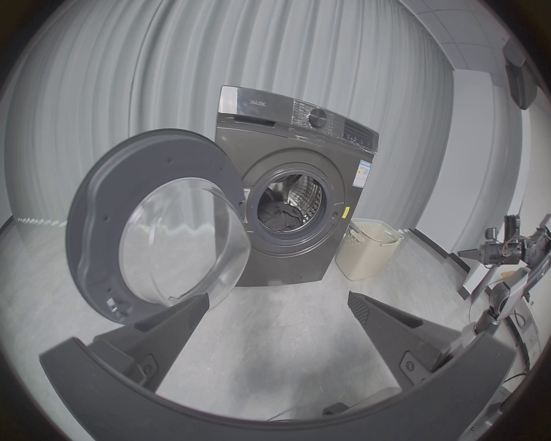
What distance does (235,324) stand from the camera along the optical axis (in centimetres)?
56.5

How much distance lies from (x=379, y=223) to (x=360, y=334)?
80.1 centimetres

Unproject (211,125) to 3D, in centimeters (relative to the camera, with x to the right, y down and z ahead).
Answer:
(-38.8, -57.5, 77.4)

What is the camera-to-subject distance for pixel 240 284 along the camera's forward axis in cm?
72.5

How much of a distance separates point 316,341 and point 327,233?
0.50m

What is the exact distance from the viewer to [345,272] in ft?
3.05

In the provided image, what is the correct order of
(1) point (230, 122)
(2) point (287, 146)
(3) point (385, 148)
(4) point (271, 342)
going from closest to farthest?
1. (1) point (230, 122)
2. (2) point (287, 146)
3. (4) point (271, 342)
4. (3) point (385, 148)

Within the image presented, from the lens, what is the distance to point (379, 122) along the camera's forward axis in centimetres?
95.6

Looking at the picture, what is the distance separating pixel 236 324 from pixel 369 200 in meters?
1.52

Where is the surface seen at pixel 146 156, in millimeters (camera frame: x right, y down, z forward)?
(-183, -91, 162)

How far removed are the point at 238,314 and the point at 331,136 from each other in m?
0.81

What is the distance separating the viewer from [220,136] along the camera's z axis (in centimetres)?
38.7

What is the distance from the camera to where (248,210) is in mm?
530

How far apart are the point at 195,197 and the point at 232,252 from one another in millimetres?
201

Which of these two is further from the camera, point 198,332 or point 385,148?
point 385,148

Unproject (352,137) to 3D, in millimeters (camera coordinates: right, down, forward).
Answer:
(275, -295, 450)

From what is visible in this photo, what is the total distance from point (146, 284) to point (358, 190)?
724mm

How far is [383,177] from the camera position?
1.26m

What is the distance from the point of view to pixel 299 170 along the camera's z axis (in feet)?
1.60

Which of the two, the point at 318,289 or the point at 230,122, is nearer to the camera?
the point at 230,122

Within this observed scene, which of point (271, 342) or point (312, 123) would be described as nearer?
point (312, 123)

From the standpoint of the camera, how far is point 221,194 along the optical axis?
0.33 m

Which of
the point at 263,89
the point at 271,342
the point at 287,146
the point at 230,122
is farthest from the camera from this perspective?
the point at 263,89
